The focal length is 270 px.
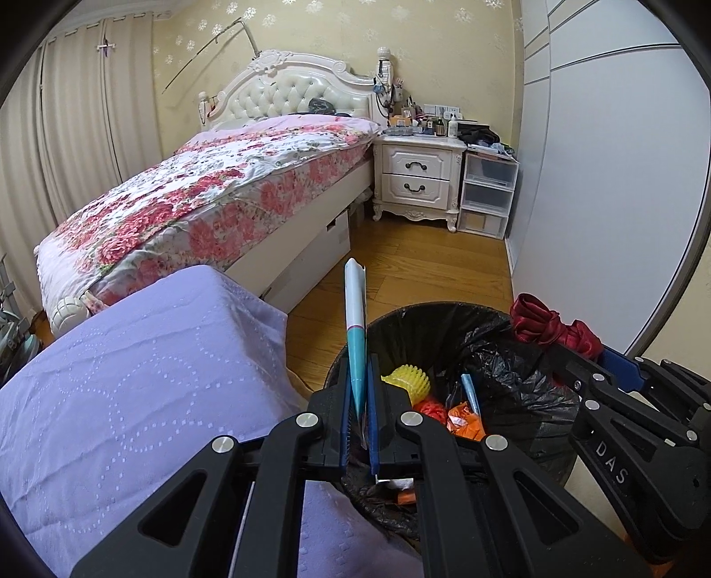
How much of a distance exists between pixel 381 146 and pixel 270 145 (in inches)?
27.04

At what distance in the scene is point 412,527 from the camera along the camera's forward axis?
0.144 m

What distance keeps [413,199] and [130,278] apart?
4.889 ft

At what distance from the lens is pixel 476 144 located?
4.162ft

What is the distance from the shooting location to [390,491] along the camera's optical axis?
240 mm

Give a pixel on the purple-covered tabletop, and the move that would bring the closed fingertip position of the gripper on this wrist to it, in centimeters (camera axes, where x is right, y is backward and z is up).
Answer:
[133,378], offset (-19.4, -3.5, -3.3)

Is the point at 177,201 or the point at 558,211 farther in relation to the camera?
the point at 558,211

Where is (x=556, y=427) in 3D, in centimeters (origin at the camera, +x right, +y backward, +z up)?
(19.9, -20.0, -13.1)

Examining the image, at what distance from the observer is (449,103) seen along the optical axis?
1.417m

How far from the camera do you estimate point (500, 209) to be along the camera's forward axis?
56.39 inches

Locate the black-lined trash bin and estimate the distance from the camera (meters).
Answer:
(525,387), 0.265 meters

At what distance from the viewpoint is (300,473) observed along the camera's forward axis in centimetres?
5.8

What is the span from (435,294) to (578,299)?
707mm

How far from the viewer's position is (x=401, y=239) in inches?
60.90

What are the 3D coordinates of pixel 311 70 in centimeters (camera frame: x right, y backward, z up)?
(-35.1, -145.7, 168.0)

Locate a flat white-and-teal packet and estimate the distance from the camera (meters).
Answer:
(355, 337), 0.117 meters

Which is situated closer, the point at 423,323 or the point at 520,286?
the point at 423,323

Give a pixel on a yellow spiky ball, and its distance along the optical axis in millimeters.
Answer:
[407, 378], 295 millimeters

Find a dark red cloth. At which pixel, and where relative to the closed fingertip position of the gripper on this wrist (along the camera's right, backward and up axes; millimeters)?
(551, 324), offset (114, -2, 20)

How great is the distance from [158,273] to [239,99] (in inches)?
85.87

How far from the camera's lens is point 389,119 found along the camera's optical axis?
1.544 meters
